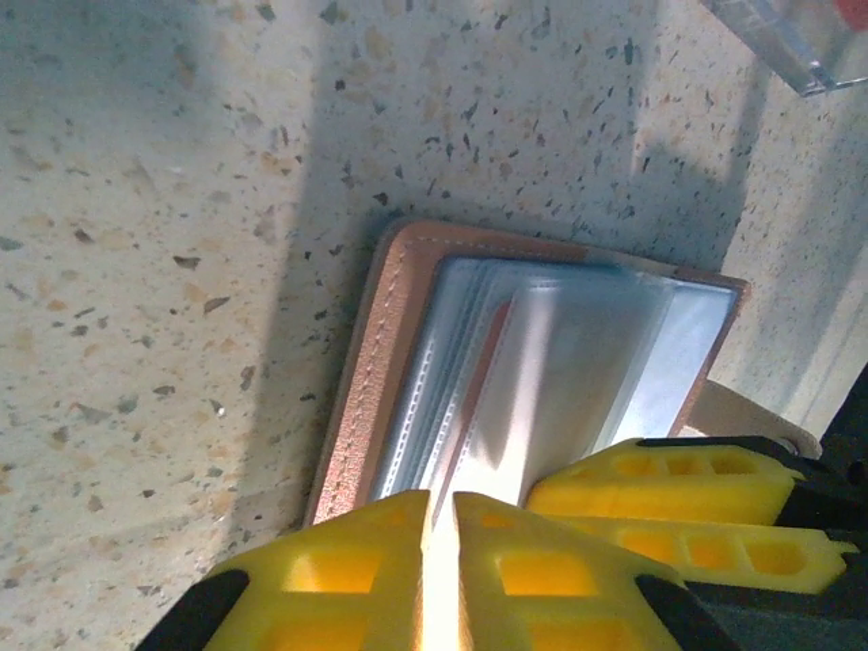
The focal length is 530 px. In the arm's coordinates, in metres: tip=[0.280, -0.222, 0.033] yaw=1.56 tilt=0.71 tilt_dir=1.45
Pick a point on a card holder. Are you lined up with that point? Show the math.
Card holder: at (364, 381)
Spot straight below the gripper: (391, 469)
Gap right in the picture ≈ -0.003 m
Gap up in the picture ≈ 0.022 m
Picture right, in the arm's axes = (cos(yaw), sin(yaw)) = (cos(1.56), sin(1.56)) = (0.011, 1.000)
Picture up, in the arm's axes = (-sin(yaw), cos(yaw)) = (-1.000, 0.011)
Move = gap right * picture right + gap up * picture up = -0.003 * (0.011, 1.000) + 0.022 * (-1.000, 0.011) = (-0.022, -0.003) m
Goal = tip + move = (0.280, -0.222) + (-0.022, -0.003) = (0.258, -0.225) m
Length of the move = sqrt((-0.022)^2 + (-0.003)^2) = 0.022 m
Lined up (within 0.02 m)? 0.022 >= 0.02, so no
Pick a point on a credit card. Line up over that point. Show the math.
Credit card: at (498, 341)
Spot straight below the gripper: (391, 469)
Gap right in the picture ≈ 0.026 m
Gap up in the picture ≈ 0.020 m
Picture right, in the arm's axes = (cos(yaw), sin(yaw)) = (cos(1.56), sin(1.56)) = (0.011, 1.000)
Picture up, in the arm's axes = (-sin(yaw), cos(yaw)) = (-1.000, 0.011)
Move = gap right * picture right + gap up * picture up = 0.026 * (0.011, 1.000) + 0.020 * (-1.000, 0.011) = (-0.020, 0.026) m
Goal = tip + move = (0.280, -0.222) + (-0.020, 0.026) = (0.260, -0.196) m
Length of the move = sqrt((-0.020)^2 + 0.026^2) = 0.033 m
Lined up before the move (within 0.02 m)? 0.033 >= 0.02, so no
